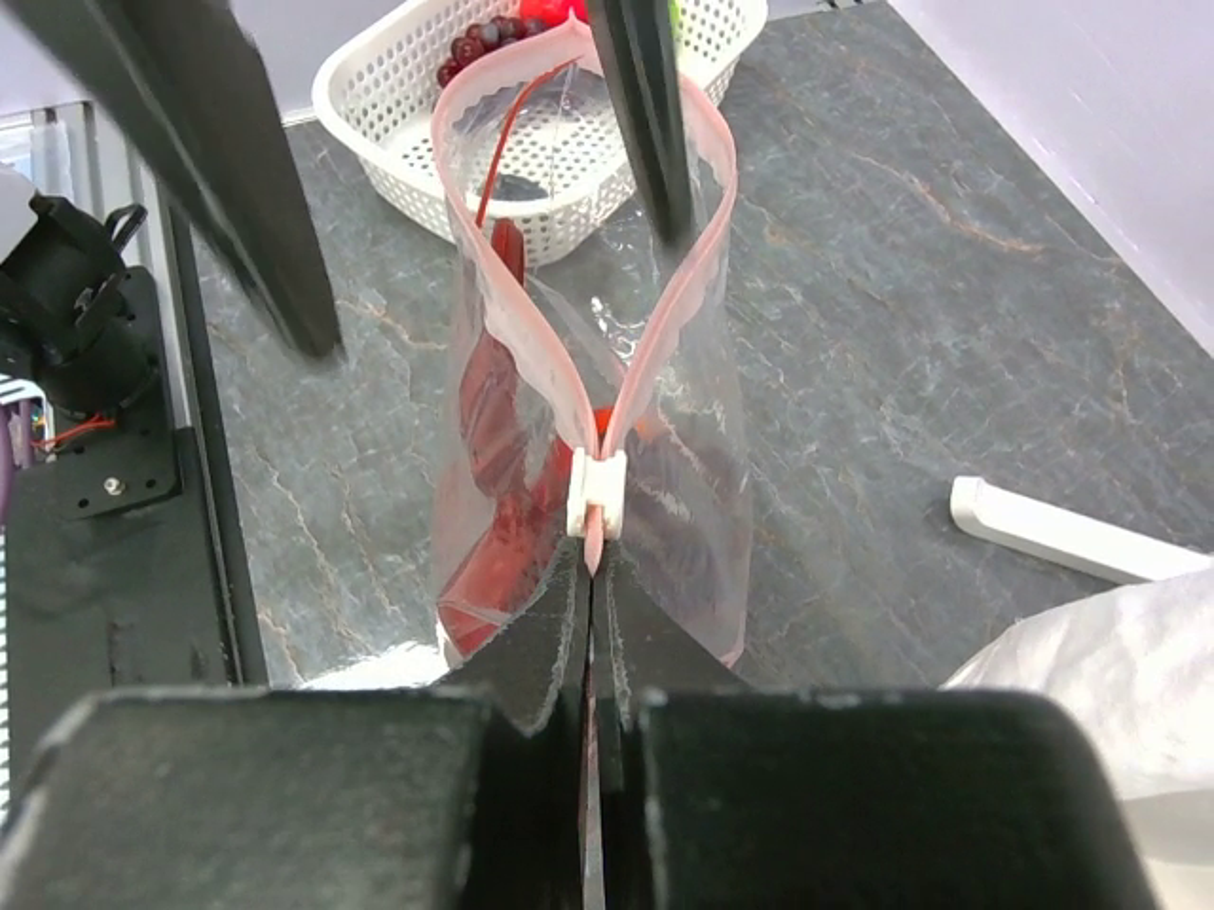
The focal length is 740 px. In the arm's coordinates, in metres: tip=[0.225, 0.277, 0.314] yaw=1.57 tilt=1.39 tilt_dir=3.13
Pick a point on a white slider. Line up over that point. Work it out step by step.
White slider: pixel (598, 490)
Spot straight below the gripper: (594, 560)
Offset right in the picture ≈ -0.001 m
Offset up in the picture ≈ 0.002 m
Picture right, in the arm's axes = (cos(yaw), sin(yaw)) = (cos(1.57), sin(1.57)) = (0.001, 1.000)
Picture up, in the arm's axes = (-sin(yaw), cos(yaw)) = (-1.000, 0.001)
Move = offset right × picture right + offset up × picture up = -0.001 × (0.001, 1.000) + 0.002 × (-1.000, 0.001) = (-0.002, -0.001) m
Target = tip + move = (0.225, 0.277) + (-0.002, -0.001) = (0.223, 0.276) m
Length of the move = √((-0.002)² + (-0.001)²) = 0.002 m
Lined up before the move (within 0.02 m)? 0.002 < 0.02, so yes
